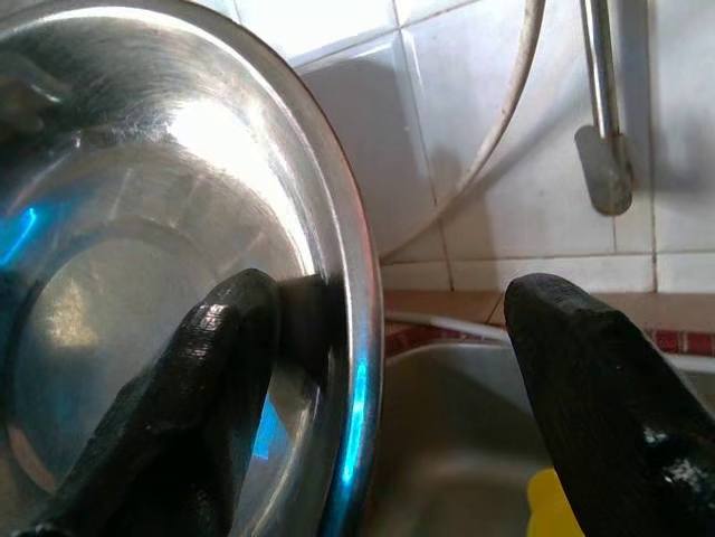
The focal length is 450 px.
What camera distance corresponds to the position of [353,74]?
0.449 m

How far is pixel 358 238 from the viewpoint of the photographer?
82mm

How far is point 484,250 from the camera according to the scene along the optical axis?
1.462 ft

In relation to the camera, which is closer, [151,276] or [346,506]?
[346,506]

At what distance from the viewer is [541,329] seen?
82mm

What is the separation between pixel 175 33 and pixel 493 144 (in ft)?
1.014

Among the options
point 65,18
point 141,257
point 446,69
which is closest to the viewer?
point 65,18

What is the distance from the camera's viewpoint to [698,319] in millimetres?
332

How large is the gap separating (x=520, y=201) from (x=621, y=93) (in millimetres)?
115

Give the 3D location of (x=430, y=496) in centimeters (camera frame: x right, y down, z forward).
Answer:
(6.8, 21.3, 41.2)

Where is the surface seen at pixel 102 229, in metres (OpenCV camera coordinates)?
(-0.079, -0.011, 0.137)

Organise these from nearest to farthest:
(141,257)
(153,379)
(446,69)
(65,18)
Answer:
(153,379), (65,18), (141,257), (446,69)

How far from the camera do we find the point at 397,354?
41.4 cm

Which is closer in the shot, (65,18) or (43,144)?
(65,18)

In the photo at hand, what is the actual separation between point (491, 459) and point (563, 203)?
0.242m

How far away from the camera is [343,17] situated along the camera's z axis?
0.431 meters

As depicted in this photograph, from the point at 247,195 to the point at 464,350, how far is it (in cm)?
31.9

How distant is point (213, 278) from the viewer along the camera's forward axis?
125 millimetres

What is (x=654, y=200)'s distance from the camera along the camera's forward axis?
0.354 metres

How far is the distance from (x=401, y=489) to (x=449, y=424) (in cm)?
7.3

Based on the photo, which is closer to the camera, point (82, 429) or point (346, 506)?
point (346, 506)

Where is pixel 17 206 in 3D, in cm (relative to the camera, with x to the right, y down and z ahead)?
(-10.6, -1.8, 13.9)

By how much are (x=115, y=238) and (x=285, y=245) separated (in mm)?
60
